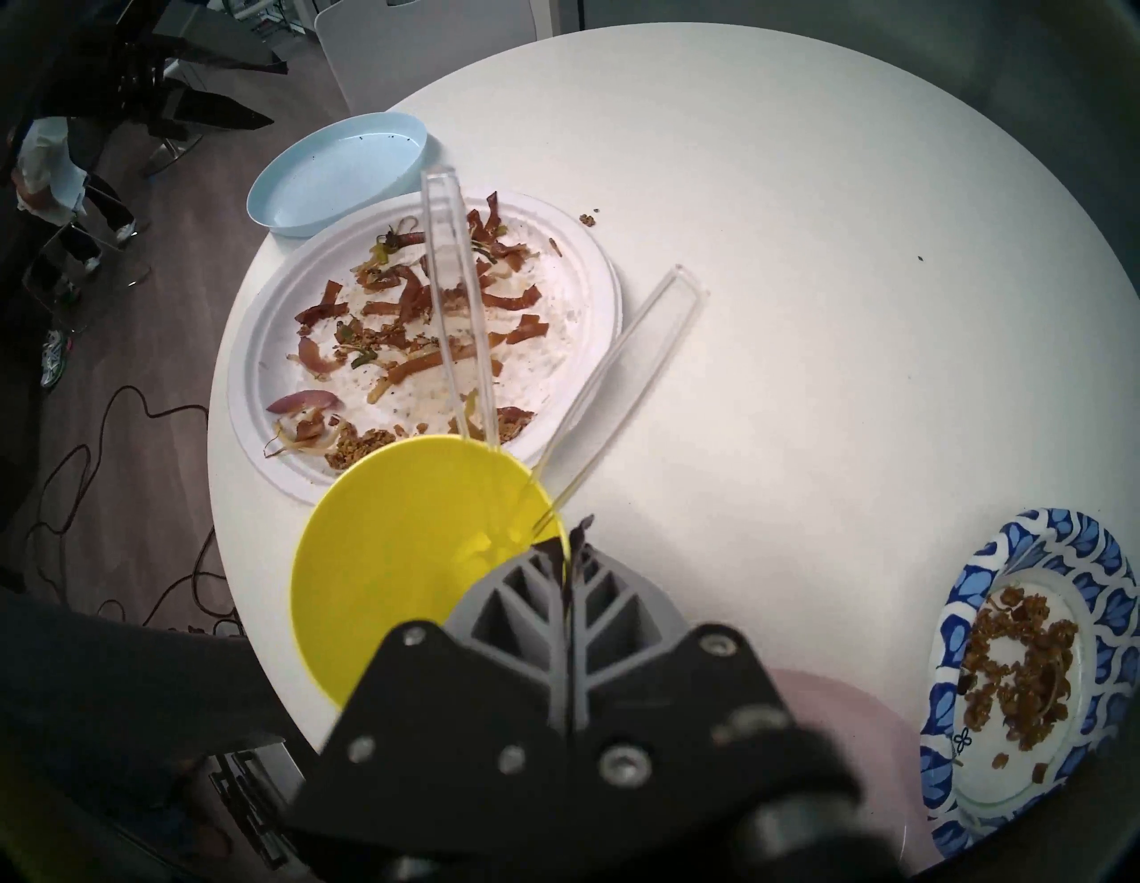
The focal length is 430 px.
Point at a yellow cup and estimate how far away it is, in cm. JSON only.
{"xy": [433, 510], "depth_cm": 15.9}
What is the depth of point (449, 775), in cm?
4.8
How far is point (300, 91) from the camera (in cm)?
229.4
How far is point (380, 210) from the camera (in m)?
0.318
